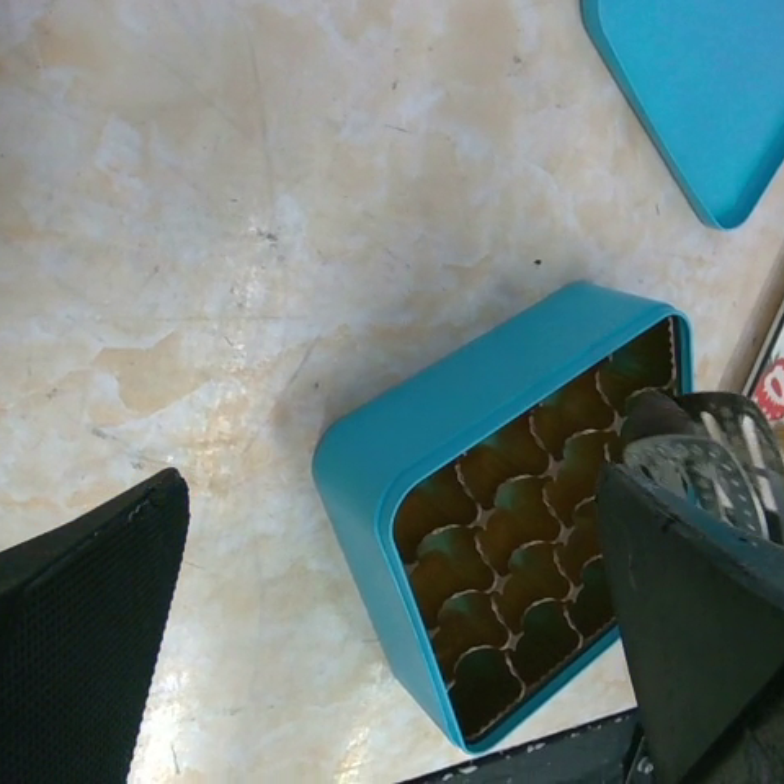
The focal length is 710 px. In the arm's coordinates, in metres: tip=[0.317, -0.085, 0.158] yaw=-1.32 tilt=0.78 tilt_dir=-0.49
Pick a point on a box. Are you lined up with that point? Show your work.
Box: at (459, 464)
Where the gripper would land, going straight down: (179, 341)
Error right in the image ≈ 0.102 m
Error up in the image ≈ -0.059 m
Image right, in the arm's axes = (cos(yaw), sin(yaw)) = (cos(-1.32), sin(-1.32)) = (0.248, -0.969)
Image up, in the arm's axes = (-sin(yaw), cos(yaw)) = (0.969, 0.248)
Move = error right × image right + error up × image up = 0.102 × (0.248, -0.969) + (-0.059) × (0.969, 0.248) = (-0.032, -0.113) m
New position = tip + move = (0.317, -0.085) + (-0.032, -0.113) = (0.285, -0.198) m
Length of the move = √((-0.032)² + (-0.113)²) = 0.117 m
Lined up (within 0.02 m)? 0.117 ≥ 0.02, so no
